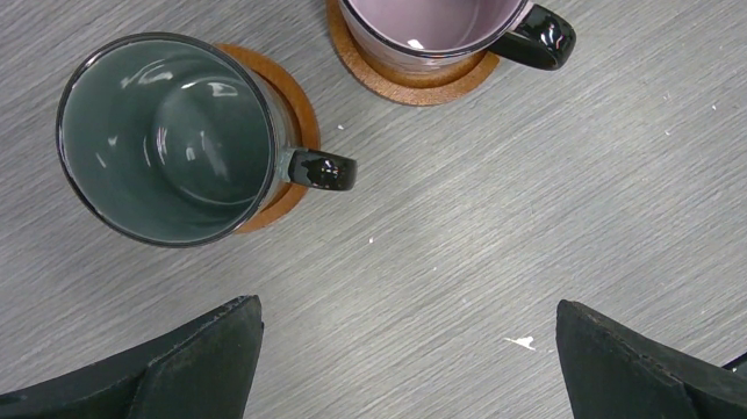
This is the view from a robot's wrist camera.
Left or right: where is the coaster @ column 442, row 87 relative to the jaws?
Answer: Hmm, right.
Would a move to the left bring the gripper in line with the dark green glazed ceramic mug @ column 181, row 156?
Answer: Yes.
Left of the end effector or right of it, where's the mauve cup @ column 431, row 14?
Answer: That's right.
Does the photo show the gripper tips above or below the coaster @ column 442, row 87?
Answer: In the photo, the gripper tips are below the coaster @ column 442, row 87.
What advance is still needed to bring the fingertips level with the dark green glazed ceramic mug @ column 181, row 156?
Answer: 143 millimetres.
